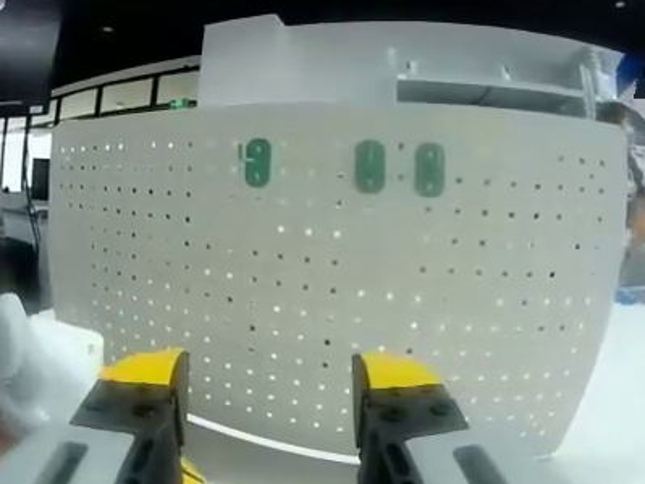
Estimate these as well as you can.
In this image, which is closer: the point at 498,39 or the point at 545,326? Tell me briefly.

The point at 545,326 is closer.

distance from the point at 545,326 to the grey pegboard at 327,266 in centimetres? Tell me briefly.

22.3 cm or so.

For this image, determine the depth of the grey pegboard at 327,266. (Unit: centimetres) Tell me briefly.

Close to 30.5 cm.

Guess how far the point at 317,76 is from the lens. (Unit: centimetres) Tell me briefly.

Looks like 265.7 cm.

